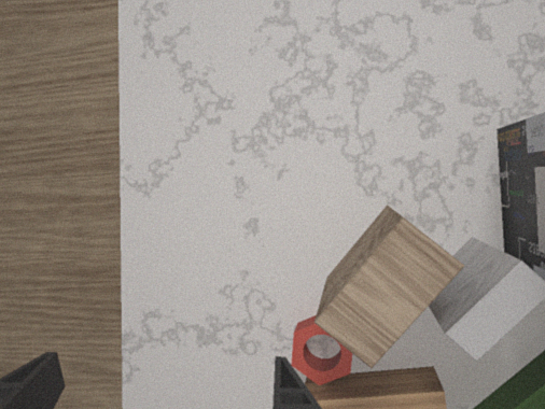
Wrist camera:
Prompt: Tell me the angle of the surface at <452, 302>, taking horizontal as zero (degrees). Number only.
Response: 90

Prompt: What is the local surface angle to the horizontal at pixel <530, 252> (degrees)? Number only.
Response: 90

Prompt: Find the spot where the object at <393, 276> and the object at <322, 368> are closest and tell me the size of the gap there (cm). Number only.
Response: 1.7

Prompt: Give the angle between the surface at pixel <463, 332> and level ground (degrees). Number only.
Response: 0

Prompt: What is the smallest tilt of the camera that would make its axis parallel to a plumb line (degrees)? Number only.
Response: 11

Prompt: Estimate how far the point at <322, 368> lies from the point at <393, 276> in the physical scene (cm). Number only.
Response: 11.9

